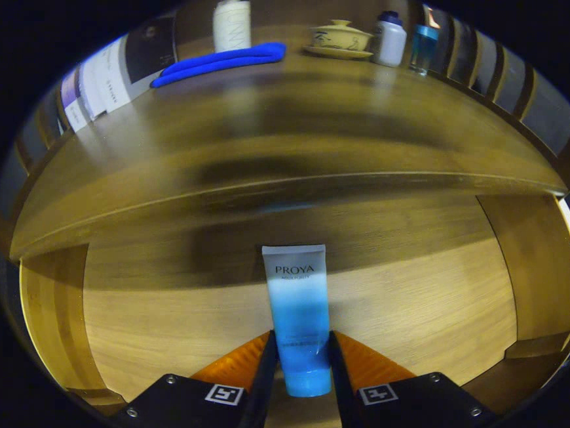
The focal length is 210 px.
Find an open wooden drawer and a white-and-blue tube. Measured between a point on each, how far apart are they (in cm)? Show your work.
Open wooden drawer: at (421, 309), depth ~ 15.0 cm
White-and-blue tube: at (297, 309), depth ~ 13.4 cm
Gap across the image ~ 10.2 cm
Depth gap = 15.0 - 13.4 = 1.6 cm
Distance = sqrt(gap across the image**2 + depth gap**2) = sqrt(10.2**2 + 1.6**2) = 10.3 cm
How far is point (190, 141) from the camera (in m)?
0.207
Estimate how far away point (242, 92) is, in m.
0.246
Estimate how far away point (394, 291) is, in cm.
15.6
